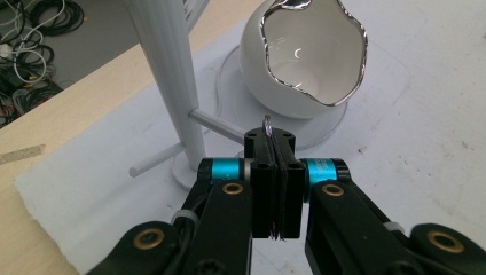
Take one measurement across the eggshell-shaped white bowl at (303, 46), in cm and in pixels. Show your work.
Physical size ~ 13.5 cm
Edges: (240, 59), (365, 59)
Size in pixels = 365 - 240 = 125 px
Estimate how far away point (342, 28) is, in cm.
27.1
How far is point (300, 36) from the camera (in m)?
0.293
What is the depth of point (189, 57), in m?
0.112
